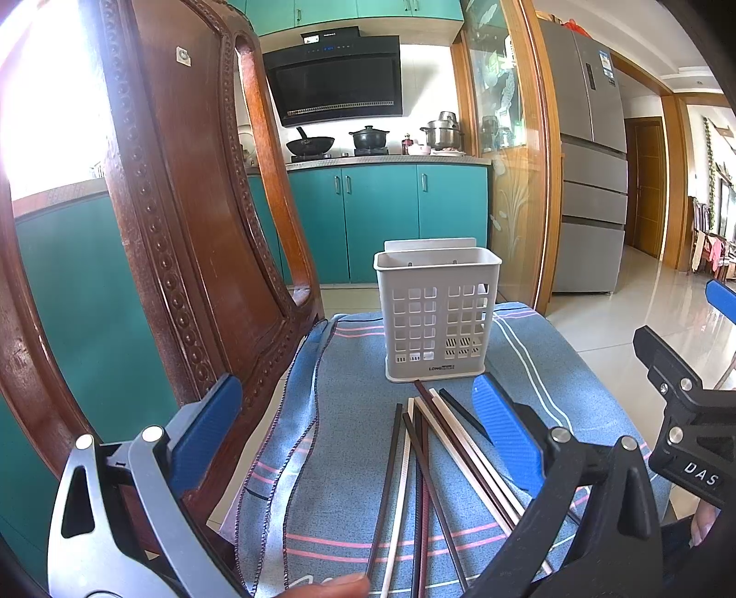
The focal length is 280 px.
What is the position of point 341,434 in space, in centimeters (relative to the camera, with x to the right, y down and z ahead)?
(-1.6, 14.6, 27.7)

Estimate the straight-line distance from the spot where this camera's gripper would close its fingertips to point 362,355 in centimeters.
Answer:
28.1

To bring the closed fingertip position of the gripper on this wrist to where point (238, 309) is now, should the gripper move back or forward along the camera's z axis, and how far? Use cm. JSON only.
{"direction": "forward", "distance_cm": 11.2}

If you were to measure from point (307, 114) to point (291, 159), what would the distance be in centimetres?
41.3

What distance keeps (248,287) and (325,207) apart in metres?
1.41

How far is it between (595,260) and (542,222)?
918 millimetres

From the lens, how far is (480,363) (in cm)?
34.0

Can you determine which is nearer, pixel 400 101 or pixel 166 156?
pixel 166 156

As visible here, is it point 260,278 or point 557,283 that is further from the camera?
point 557,283

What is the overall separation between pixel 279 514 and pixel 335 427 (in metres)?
0.12

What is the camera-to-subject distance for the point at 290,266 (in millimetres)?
415

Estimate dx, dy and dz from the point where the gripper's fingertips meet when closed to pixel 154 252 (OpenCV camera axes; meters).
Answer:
(-0.140, -0.066, 0.027)

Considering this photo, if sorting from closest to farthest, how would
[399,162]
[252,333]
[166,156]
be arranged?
[166,156] < [252,333] < [399,162]

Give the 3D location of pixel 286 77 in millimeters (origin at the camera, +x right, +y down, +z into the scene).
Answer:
(-474, -1491, 1444)

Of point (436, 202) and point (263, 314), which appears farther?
point (436, 202)

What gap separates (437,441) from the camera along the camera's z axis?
0.847ft

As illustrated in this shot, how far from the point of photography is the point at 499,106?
1.12 meters

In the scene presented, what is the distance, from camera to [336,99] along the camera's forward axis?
161.4cm

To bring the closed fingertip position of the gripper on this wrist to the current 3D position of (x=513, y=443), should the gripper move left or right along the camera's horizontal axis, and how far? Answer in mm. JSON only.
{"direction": "right", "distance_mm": 50}

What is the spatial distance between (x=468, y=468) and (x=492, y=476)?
26mm

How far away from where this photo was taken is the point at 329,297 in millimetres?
1682

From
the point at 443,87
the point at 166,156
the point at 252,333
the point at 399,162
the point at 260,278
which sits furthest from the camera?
the point at 443,87

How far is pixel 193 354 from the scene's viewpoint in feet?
0.58

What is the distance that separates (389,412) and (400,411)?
0.044 ft

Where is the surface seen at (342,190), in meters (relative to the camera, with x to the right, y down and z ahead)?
(-0.081, -0.611, 1.523)

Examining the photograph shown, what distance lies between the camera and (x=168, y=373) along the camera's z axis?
171 millimetres

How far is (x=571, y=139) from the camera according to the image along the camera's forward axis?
1080 mm
